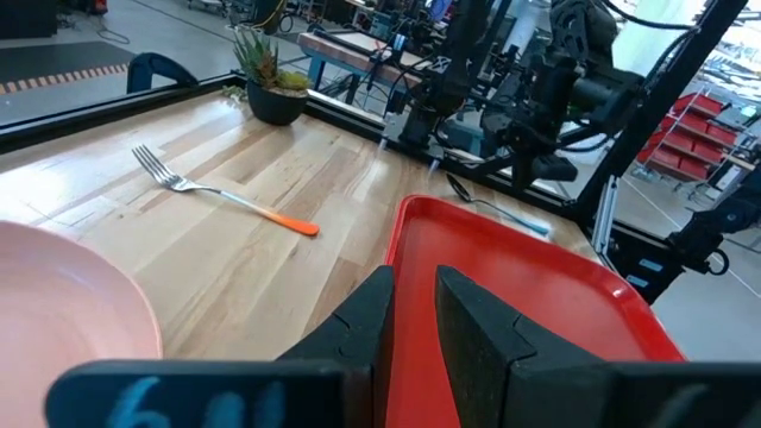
> After the wrist spins the camera 180 degrees about its viewing axis, where does the fork at x=170, y=180 appear, right or left?
Options: left | right
right
> If a wipe transition reveals the image starting from the left edge, is the gripper revealed before or after the fork at x=170, y=180?
Options: after | before
after
